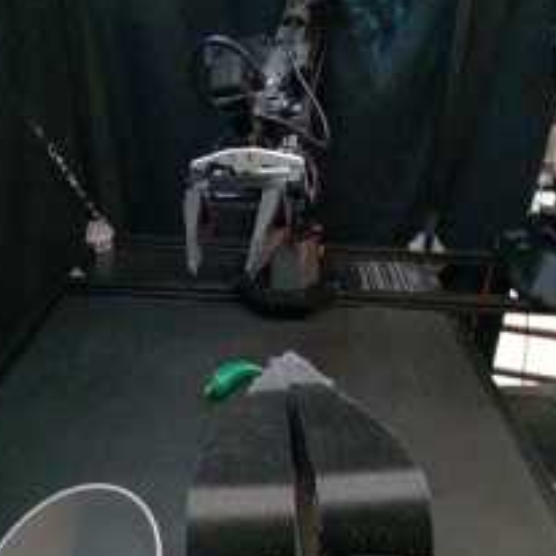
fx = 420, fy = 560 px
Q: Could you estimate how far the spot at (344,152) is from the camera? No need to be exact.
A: About 38in.
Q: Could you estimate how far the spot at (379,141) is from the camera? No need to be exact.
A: About 38in.
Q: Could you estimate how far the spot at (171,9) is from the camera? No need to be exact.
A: About 36in.
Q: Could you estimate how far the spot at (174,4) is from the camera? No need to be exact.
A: About 35in.
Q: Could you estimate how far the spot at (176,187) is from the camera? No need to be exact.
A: About 40in.
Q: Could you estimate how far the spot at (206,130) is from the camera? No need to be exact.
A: About 38in.
